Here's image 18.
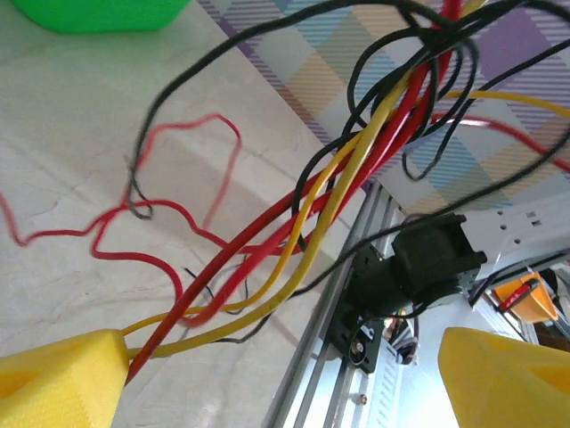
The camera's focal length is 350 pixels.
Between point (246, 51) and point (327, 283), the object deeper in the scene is point (246, 51).
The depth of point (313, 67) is twenty-six inches.
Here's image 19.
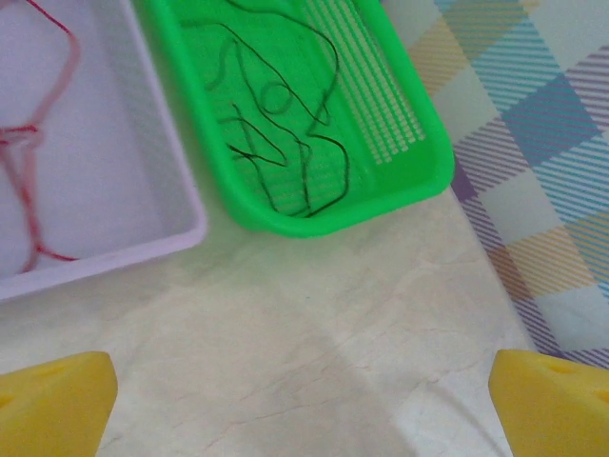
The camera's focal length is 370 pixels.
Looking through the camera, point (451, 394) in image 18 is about four inches away.
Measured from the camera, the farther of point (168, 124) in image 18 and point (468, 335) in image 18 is point (168, 124) in image 18.
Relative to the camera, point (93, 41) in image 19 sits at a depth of fourteen inches.
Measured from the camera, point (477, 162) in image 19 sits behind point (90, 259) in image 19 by fourteen inches.
